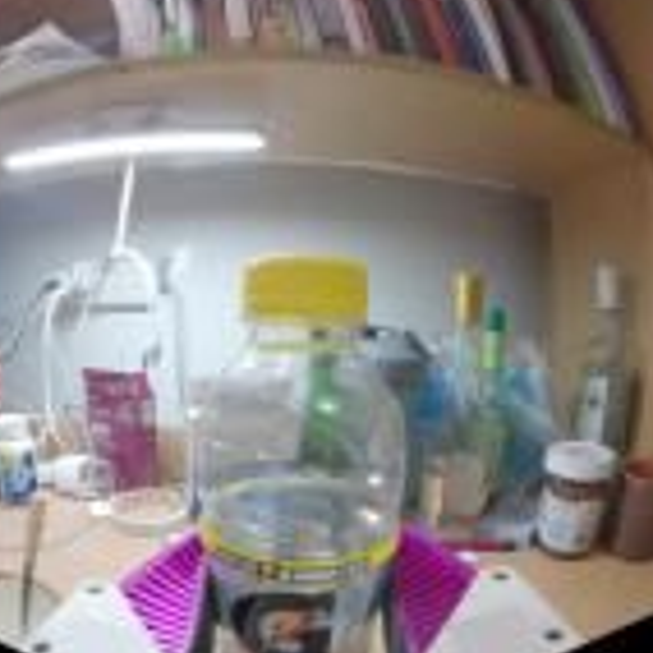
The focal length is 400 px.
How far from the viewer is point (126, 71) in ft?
0.913

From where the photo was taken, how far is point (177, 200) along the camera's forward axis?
65.7 cm

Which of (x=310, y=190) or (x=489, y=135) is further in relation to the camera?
(x=310, y=190)

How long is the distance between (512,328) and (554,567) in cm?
49.6

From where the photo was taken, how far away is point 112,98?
31.7 cm

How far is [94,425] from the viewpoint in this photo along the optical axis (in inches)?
17.98

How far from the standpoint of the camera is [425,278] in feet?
2.306

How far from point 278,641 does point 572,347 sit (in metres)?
0.639

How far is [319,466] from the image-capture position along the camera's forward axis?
87 mm

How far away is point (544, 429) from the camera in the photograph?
457 mm

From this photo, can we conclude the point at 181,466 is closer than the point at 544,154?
No

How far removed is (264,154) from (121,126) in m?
0.209

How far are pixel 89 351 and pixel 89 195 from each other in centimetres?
29.8

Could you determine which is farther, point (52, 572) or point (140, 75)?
point (140, 75)

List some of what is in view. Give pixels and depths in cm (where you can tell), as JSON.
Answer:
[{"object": "dark-lidded jar", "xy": [581, 498], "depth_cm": 31.5}, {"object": "tall clear bottle", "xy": [604, 351]}, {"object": "cluttered desk", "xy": [57, 544], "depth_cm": 29.3}, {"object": "yellow cap", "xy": [305, 292], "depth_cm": 9.4}, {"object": "lit strip lamp", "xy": [131, 149]}]

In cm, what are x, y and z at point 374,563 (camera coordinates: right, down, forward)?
(1.4, 6.1, 9.1)

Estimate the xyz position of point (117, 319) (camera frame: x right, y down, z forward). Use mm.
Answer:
(-360, -19, 630)

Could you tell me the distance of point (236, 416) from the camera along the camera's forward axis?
0.297 feet
